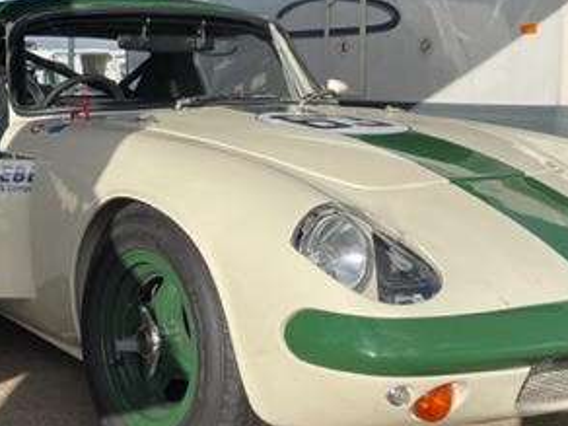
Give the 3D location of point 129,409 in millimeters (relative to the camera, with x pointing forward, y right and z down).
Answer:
(2943, -494, 623)

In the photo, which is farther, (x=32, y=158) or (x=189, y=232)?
(x=32, y=158)

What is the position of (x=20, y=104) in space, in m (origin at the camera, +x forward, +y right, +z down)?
(3.76, -1.11, -0.46)

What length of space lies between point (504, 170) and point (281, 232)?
1052mm

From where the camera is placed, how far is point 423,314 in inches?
92.3

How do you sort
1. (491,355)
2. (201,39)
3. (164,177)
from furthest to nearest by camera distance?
(201,39)
(164,177)
(491,355)

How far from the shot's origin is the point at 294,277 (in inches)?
93.0

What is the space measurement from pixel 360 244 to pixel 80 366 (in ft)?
6.36

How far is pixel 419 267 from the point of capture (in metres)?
2.47

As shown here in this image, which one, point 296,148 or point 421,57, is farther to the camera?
point 421,57

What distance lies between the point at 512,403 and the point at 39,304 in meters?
1.78

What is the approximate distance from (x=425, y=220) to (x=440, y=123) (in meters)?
1.25

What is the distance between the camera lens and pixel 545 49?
19.3ft

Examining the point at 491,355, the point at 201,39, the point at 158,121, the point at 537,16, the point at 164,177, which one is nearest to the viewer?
the point at 491,355

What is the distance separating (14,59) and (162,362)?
66.4 inches

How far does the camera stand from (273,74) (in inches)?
176

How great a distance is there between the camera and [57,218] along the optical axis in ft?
10.5

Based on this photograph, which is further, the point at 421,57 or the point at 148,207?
the point at 421,57

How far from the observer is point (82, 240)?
3086mm

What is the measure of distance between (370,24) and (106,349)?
443 centimetres

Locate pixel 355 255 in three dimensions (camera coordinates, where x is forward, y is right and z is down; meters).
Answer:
(2.43, 0.18, 0.11)

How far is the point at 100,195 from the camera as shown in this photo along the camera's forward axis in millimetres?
2975

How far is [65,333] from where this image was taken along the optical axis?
3342mm
